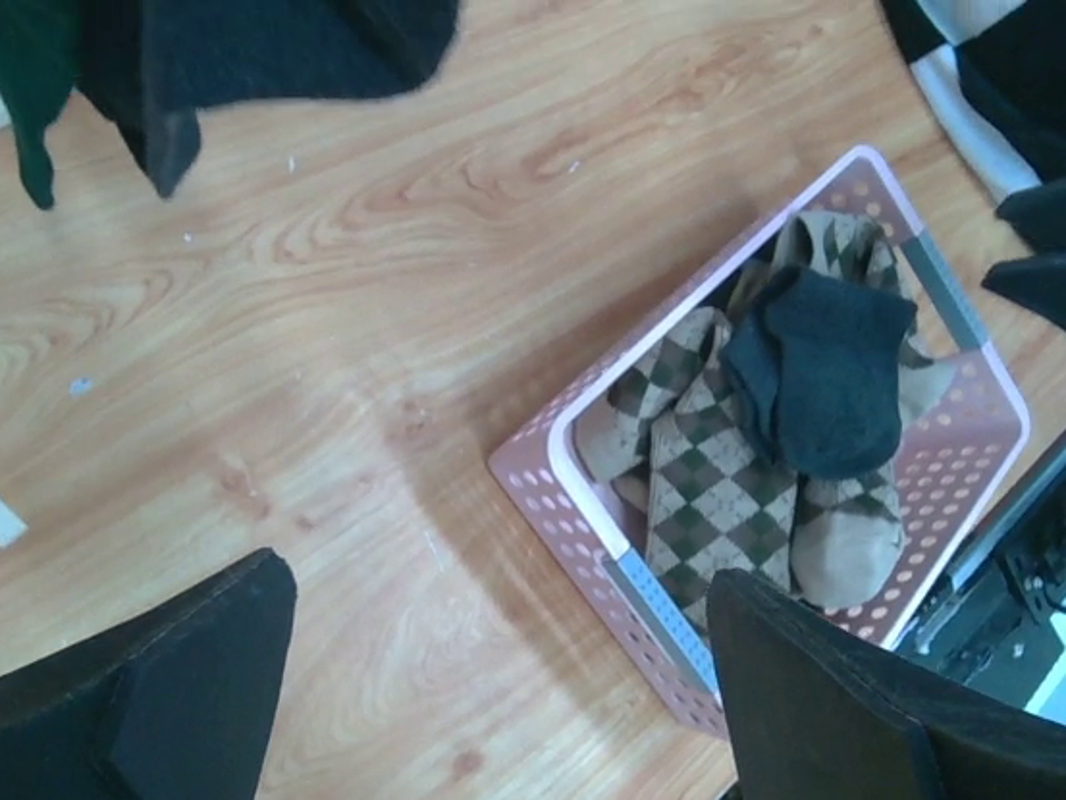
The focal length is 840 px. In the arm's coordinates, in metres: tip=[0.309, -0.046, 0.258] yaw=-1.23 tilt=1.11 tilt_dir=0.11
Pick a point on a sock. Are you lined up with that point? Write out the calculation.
Sock: at (839, 326)
Where the gripper would land, going straight down: (260, 602)
Gap right in the picture ≈ 0.264 m
Gap up in the picture ≈ 0.147 m
Picture right, in the arm's axes = (cos(yaw), sin(yaw)) = (cos(-1.23), sin(-1.23)) = (0.334, -0.942)
Picture up, in the arm's axes = (-sin(yaw), cos(yaw)) = (0.942, 0.334)
Move = gap right × picture right + gap up × picture up = 0.264 × (0.334, -0.942) + 0.147 × (0.942, 0.334) = (0.227, -0.200) m
Target = tip + move = (0.309, -0.046) + (0.227, -0.200) = (0.536, -0.246) m
Distance to move = √(0.227² + (-0.200)²) = 0.303 m
Lined up (within 0.02 m)? 0.303 ≥ 0.02, so no
